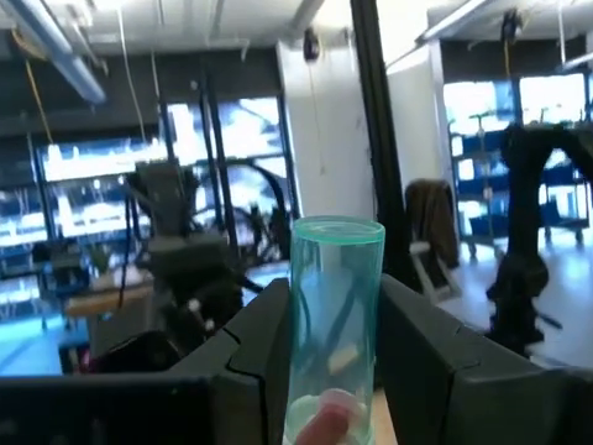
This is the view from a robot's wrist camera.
The pale green medicine bottle at 335,324 is how far from the camera?
[1] 0.04 metres
[2] 0.02 metres
[3] 0.01 metres
[4] 0.09 metres
=> [4]
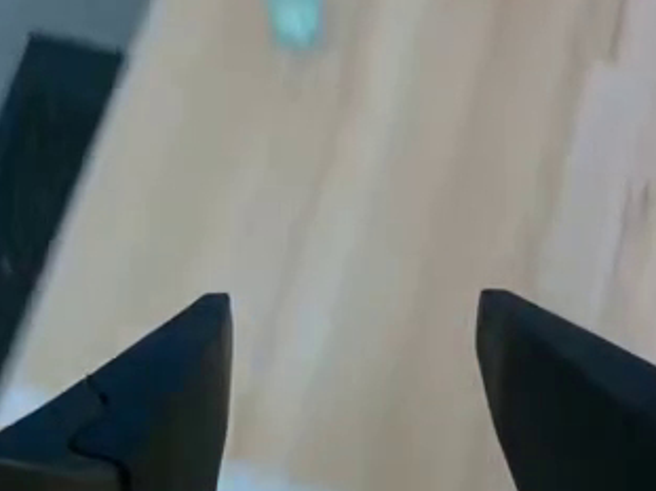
Pixel 121,83 is how far from the camera?
[1] 0.19 metres
[2] 0.30 metres
[3] 0.48 metres
=> [2]
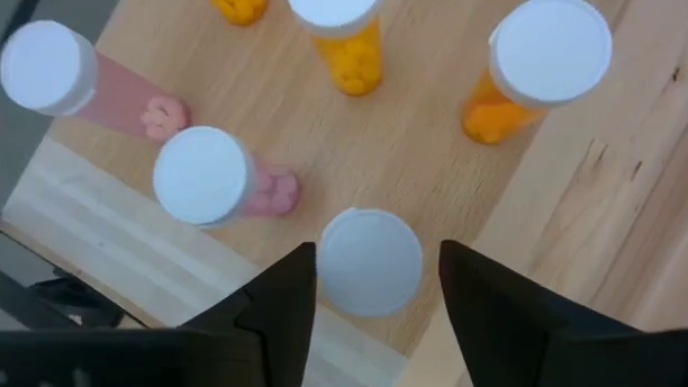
Pixel 311,119 is how far from the camera?
[1] 0.25 metres
[2] 0.16 metres
=> [2]
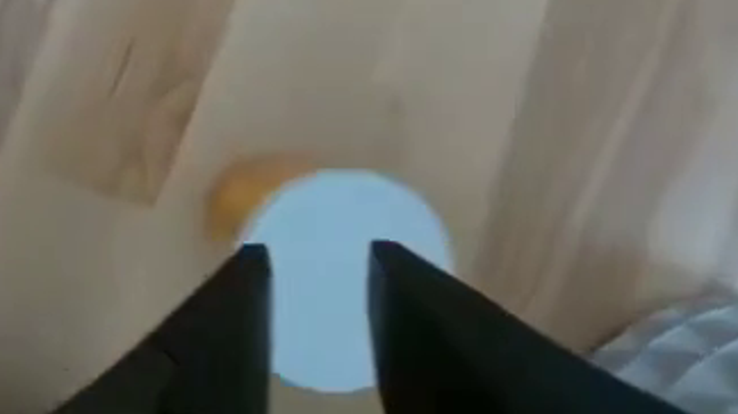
The orange bottle at 324,274 is how far from the camera?
[1] 0.06 metres
[2] 0.10 metres
[3] 0.15 metres
=> [3]
